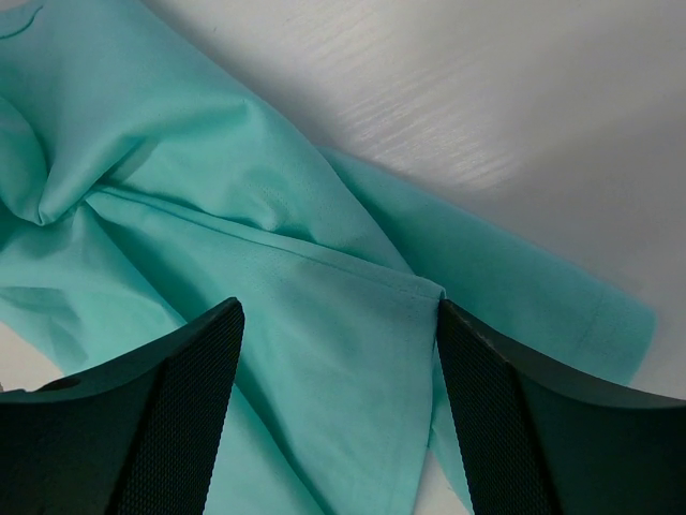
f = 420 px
How far away does point (200, 138) sit from the point where this was shot?
[A] 0.18 metres
[B] 0.38 metres
Answer:
[A] 0.18 metres
how far is point (651, 182) from point (114, 347) in real life
[A] 0.28 metres
[B] 0.14 metres
Answer:
[A] 0.28 metres
Is point (114, 347) nearer to the camera than point (105, 263), or the other way round?
[A] point (114, 347)
[B] point (105, 263)
Answer:
[B] point (105, 263)
How far apart are point (24, 303) and point (193, 108) in real space, point to point?
[A] 0.19 metres
[B] 0.10 metres
Answer:
[A] 0.19 metres
